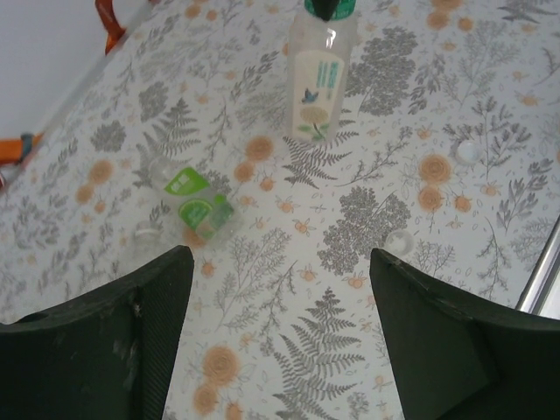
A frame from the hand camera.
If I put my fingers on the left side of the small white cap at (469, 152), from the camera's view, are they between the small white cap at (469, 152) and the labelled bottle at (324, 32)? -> yes
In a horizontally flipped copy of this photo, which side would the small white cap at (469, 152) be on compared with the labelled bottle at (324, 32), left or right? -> left
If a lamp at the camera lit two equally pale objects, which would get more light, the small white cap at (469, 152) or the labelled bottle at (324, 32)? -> the labelled bottle
